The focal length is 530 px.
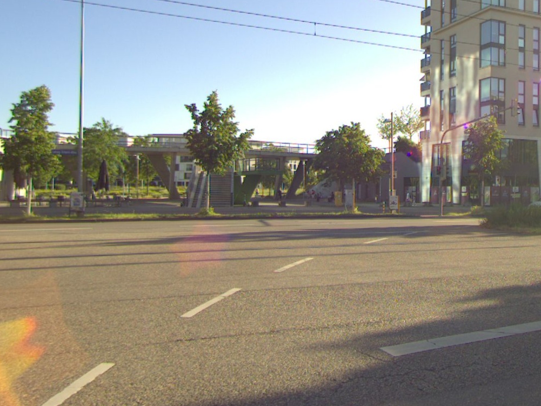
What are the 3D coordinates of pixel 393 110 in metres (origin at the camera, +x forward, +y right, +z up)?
(76.12, 18.07, 13.12)

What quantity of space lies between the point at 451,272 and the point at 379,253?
2138mm

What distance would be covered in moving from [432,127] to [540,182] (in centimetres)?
1365

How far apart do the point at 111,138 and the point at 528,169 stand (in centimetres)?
4471

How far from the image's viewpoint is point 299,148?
233 feet

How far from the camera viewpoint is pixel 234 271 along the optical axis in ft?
28.0

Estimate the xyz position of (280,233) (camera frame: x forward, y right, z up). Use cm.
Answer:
(1412, 30, -78)

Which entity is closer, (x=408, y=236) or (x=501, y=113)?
(x=408, y=236)

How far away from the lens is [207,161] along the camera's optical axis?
2870 cm

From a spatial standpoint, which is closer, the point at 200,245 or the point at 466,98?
the point at 200,245

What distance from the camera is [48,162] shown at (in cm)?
2698

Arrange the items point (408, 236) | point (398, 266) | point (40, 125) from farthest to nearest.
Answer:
point (40, 125)
point (408, 236)
point (398, 266)

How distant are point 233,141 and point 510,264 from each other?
71.1 ft

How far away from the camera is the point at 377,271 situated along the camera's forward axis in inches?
334

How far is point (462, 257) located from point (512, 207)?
430 inches

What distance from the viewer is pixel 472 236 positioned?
13541mm

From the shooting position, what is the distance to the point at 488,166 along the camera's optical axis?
3563 centimetres

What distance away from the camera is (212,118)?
1157 inches

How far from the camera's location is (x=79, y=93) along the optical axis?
85.6 feet

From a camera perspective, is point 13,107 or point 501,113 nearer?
point 13,107

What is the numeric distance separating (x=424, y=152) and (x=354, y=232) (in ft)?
166

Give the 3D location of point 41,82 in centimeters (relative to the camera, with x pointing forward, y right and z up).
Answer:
(2688, -1069, 554)

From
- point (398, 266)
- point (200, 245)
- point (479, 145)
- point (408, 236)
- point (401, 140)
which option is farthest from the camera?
point (401, 140)
